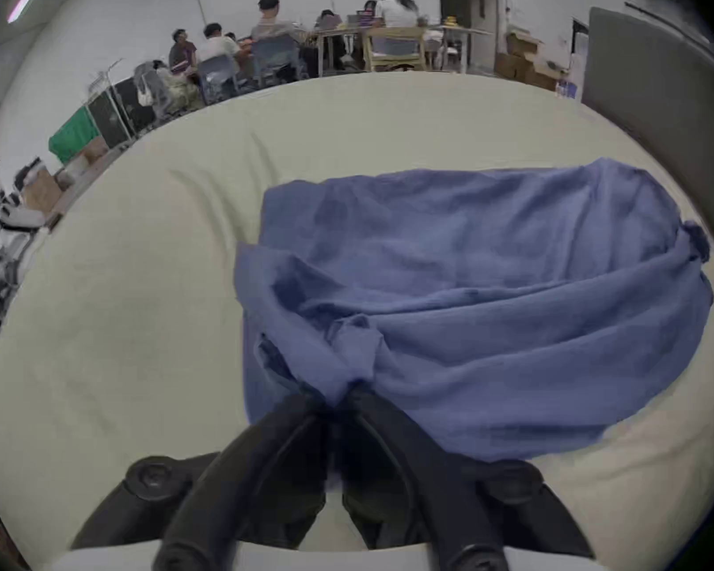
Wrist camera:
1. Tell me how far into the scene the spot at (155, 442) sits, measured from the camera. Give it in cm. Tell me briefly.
The spot at (155, 442) is at a depth of 11.7 centimetres.
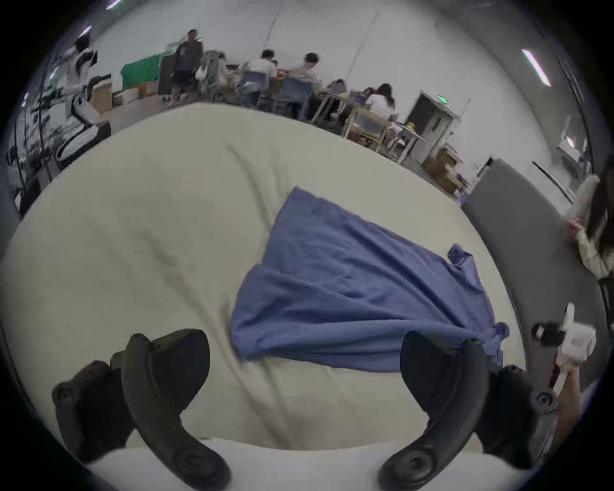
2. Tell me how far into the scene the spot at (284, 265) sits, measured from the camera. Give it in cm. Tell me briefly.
The spot at (284, 265) is at a depth of 27.0 centimetres.
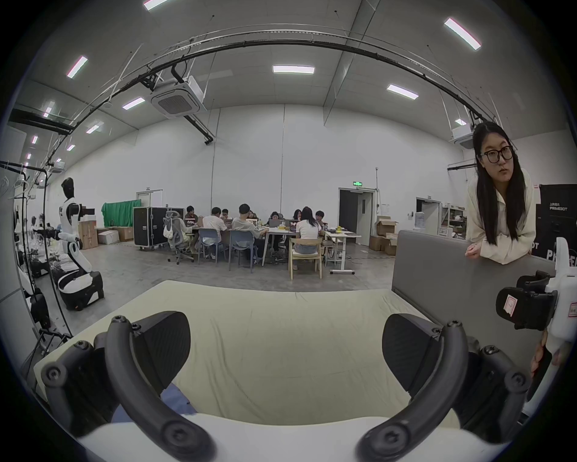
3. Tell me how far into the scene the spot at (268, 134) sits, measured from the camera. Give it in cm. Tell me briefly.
The spot at (268, 134) is at a depth of 476.0 centimetres.
